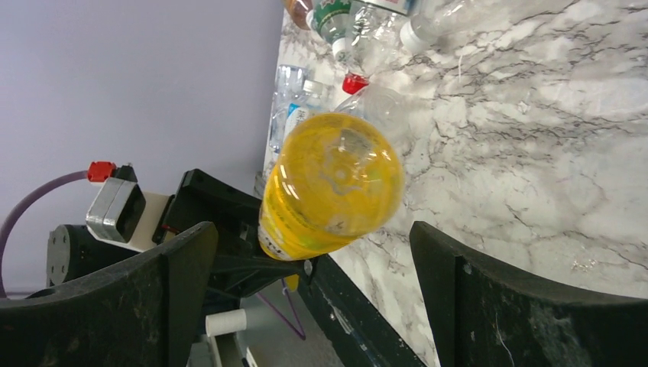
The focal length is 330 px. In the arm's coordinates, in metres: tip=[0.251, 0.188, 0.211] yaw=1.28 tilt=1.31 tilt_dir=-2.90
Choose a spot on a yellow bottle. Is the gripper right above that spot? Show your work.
Yellow bottle: pixel (334, 186)
Where the gripper would land: (358, 225)
Gap right in the picture ≈ -0.009 m
Gap up in the picture ≈ 0.019 m
Picture right, in the arm's axes = (cos(yaw), sin(yaw)) = (cos(1.28), sin(1.28)) = (0.287, 0.958)
Picture up, in the arm's axes = (-sin(yaw), cos(yaw)) = (-0.958, 0.287)
Move = gap right × picture right + gap up × picture up = -0.009 × (0.287, 0.958) + 0.019 × (-0.958, 0.287) = (-0.021, -0.003) m
New position = tip + move = (0.251, 0.188) + (-0.021, -0.003) = (0.230, 0.185) m
Length of the move = √((-0.021)² + (-0.003)²) = 0.021 m
Lined up (within 0.02 m)? 0.021 ≥ 0.02, so no
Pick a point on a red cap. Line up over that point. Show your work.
Red cap: pixel (354, 83)
Where the gripper would land: (358, 225)
Gap right in the picture ≈ -0.189 m
Gap up in the picture ≈ 0.168 m
Picture right, in the arm's axes = (cos(yaw), sin(yaw)) = (cos(1.28), sin(1.28)) = (0.287, 0.958)
Picture up, in the arm's axes = (-sin(yaw), cos(yaw)) = (-0.958, 0.287)
Move = gap right × picture right + gap up × picture up = -0.189 × (0.287, 0.958) + 0.168 × (-0.958, 0.287) = (-0.215, -0.133) m
New position = tip + move = (0.251, 0.188) + (-0.215, -0.133) = (0.036, 0.055) m
Length of the move = √((-0.215)² + (-0.133)²) = 0.253 m
Lined up before the move (within 0.02 m)? 0.253 ≥ 0.02, so no
